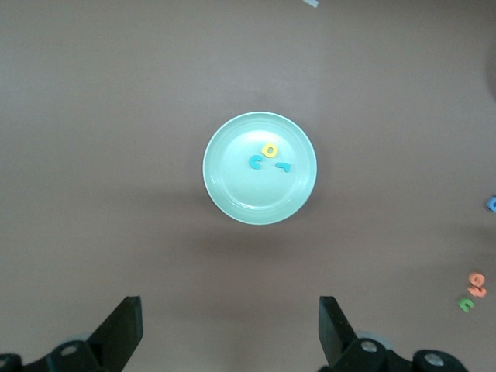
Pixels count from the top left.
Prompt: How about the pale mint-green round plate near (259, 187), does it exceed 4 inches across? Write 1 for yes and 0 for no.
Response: 1

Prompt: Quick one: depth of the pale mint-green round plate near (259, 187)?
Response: It's roughly 545 millimeters from the lens.

